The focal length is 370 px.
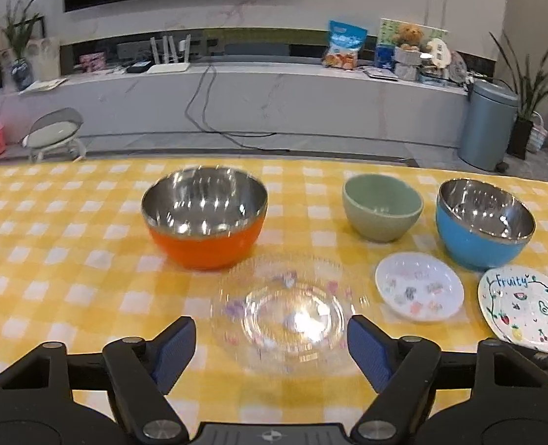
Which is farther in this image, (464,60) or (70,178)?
(464,60)

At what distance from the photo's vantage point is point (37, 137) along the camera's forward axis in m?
1.219

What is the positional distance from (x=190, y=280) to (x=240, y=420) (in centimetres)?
15.7

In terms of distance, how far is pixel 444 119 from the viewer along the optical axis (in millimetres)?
1632

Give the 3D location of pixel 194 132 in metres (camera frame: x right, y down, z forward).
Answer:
(-0.381, -0.437, 1.707)

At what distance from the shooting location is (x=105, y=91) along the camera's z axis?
61.87 inches

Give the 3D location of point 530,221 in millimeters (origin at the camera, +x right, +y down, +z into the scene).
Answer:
(300, -4, 353)

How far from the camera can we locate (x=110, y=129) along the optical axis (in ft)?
5.530

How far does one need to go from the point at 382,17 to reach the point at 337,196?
61.15 inches

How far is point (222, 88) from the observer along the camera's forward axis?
1.584 m

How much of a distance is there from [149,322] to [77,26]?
1.974 meters

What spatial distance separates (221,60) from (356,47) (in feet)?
2.231

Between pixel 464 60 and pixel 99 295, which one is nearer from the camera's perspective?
pixel 99 295

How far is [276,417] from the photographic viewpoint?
244 millimetres

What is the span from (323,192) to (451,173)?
0.258m

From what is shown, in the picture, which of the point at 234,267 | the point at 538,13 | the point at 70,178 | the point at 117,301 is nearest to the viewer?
the point at 117,301

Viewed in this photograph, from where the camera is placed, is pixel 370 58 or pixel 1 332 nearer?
pixel 1 332

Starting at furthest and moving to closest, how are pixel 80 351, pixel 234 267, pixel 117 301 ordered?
pixel 234 267 → pixel 117 301 → pixel 80 351

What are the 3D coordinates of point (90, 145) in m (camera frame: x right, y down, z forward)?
(-0.899, -0.383, 1.619)

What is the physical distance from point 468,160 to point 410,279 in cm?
149.4

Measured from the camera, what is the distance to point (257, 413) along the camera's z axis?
0.246 metres

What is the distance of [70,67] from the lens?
172.7 cm

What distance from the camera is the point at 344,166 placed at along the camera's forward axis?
57.7cm
